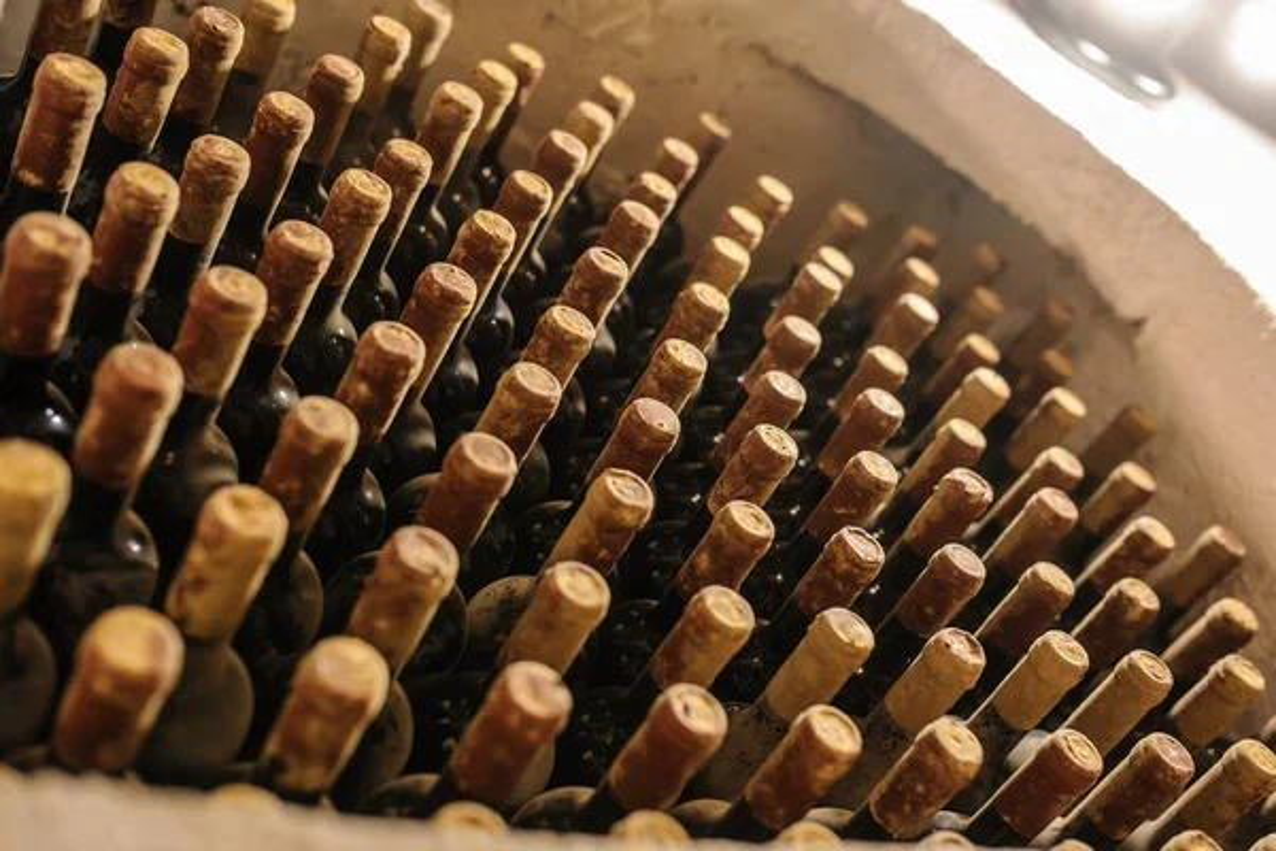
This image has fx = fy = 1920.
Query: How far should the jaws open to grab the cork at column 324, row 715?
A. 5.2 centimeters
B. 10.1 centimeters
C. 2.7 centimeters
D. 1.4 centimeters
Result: C
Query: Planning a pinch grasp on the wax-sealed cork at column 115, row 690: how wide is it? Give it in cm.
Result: 2.8 centimeters
